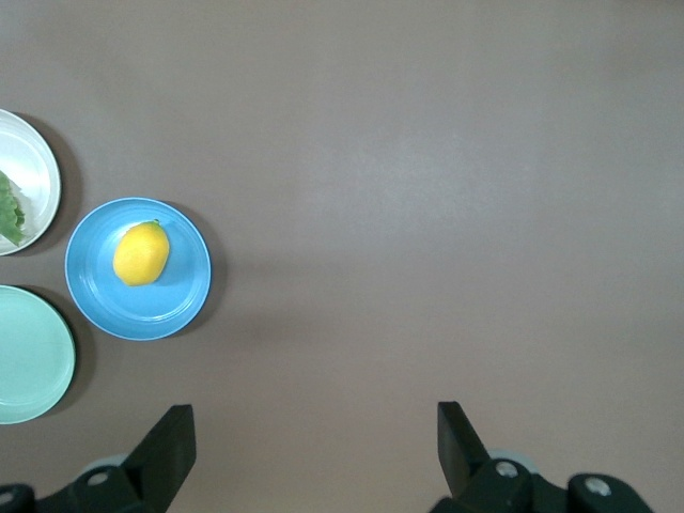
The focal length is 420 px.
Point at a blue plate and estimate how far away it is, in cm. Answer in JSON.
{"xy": [148, 312], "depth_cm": 58.5}
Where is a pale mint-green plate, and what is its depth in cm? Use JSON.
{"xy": [36, 342], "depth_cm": 58.2}
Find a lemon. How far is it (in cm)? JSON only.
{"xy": [141, 253], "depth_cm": 52.6}
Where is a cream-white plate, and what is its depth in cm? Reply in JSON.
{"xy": [27, 159], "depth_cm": 55.6}
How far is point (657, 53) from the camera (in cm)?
57.8
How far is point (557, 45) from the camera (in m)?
0.574
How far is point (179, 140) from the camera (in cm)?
57.6
